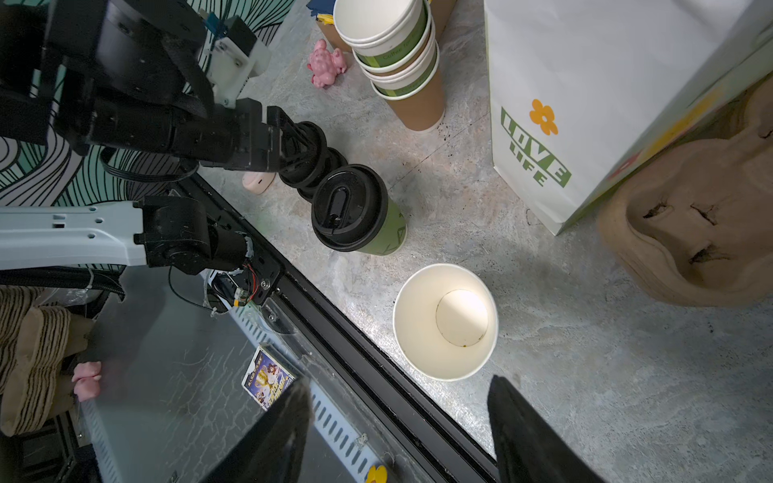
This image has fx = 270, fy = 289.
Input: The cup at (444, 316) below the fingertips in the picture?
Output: no
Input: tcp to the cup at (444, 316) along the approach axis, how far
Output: approx. 19.2 centimeters
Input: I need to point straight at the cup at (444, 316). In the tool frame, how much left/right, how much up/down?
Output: right by 5.9 centimeters; down by 14.0 centimeters
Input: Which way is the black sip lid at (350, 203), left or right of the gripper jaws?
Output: left
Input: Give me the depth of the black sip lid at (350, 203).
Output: approx. 26.8 centimeters
